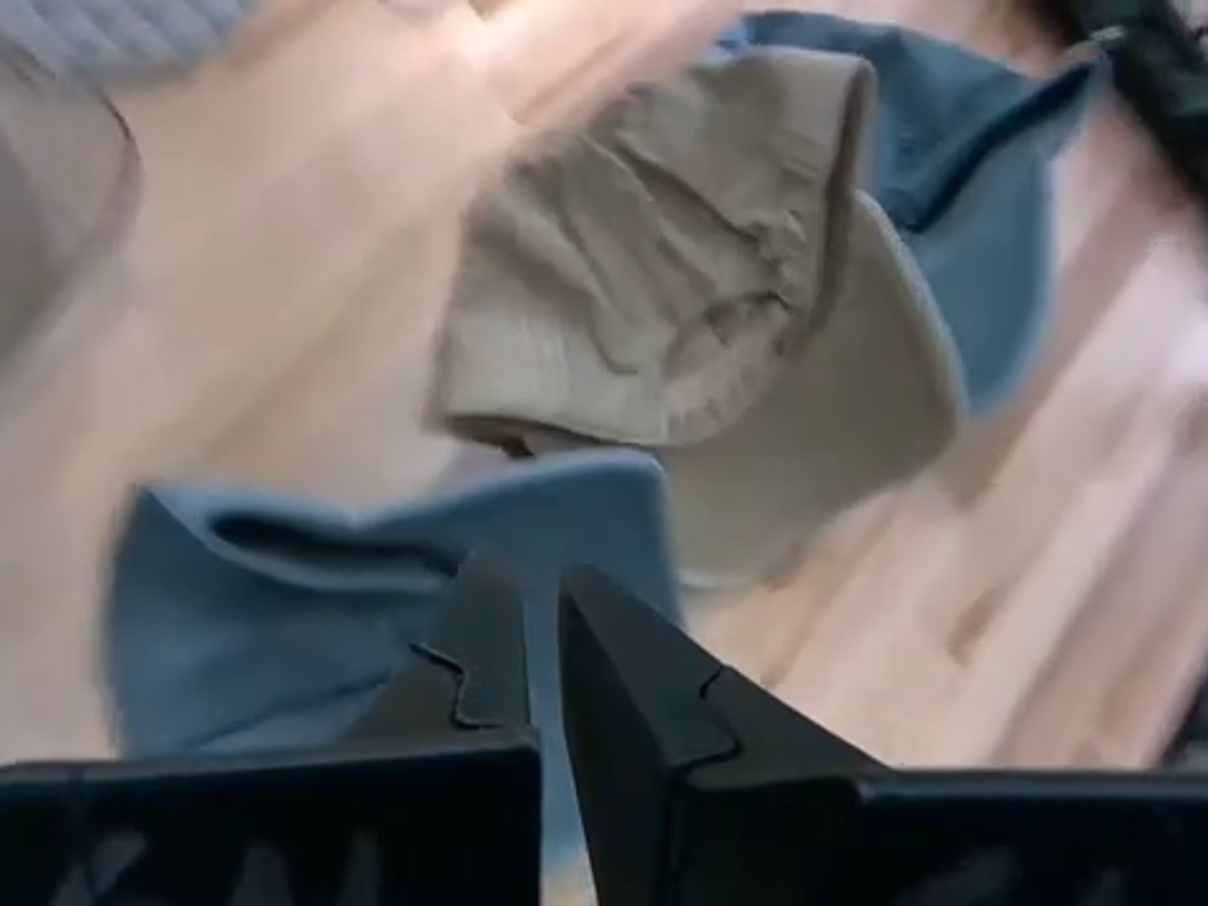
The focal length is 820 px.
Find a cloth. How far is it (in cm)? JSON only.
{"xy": [237, 658], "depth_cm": 30.0}
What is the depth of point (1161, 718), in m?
0.50
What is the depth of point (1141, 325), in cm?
54.0
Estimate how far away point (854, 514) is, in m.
0.43
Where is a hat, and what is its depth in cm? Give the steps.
Location: (690, 318)
Opposite edges: (614, 103), (750, 580)
Size in the image = √((750 − 614)² + (580 − 103)²) = 496 px
Actual size ≈ 23.4 cm
Depth = focal length × actual size / size in the image = 820 × 23.4 / 496 = 38.7 cm
